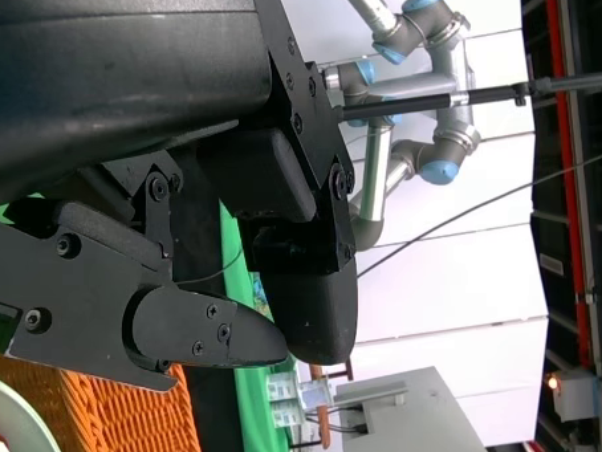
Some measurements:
Estimate the real-world distance between the point at (576, 439) and the point at (569, 115). -> I'd say 10 ft.
How far away from the viewer does the point at (569, 115) sit? -> The camera is 15 ft from the point at (569, 115).
Which sits closer to the camera, the point at (576, 439) or the point at (491, 345), in this frame? -> The point at (491, 345) is in front.
